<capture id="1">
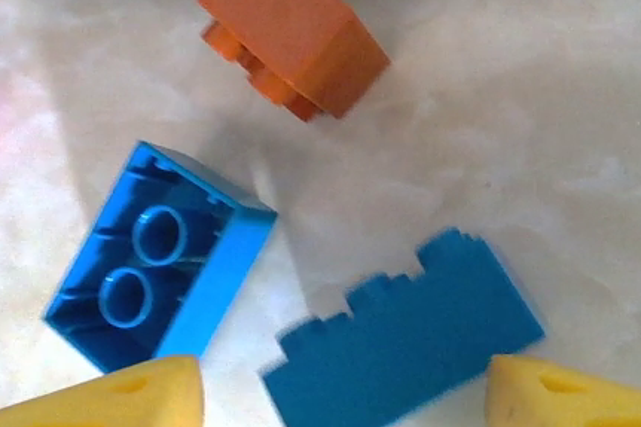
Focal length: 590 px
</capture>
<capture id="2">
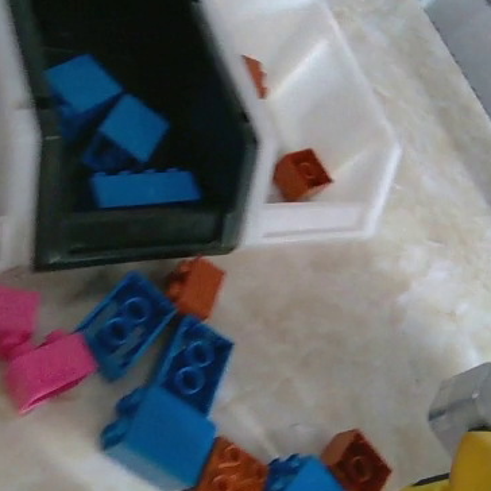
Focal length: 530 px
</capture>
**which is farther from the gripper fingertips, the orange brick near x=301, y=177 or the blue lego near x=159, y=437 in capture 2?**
orange brick

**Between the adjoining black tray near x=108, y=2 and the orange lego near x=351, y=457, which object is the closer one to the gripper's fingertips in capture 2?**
orange lego

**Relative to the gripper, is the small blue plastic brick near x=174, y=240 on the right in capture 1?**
No

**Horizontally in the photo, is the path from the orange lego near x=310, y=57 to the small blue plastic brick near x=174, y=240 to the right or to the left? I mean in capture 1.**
left

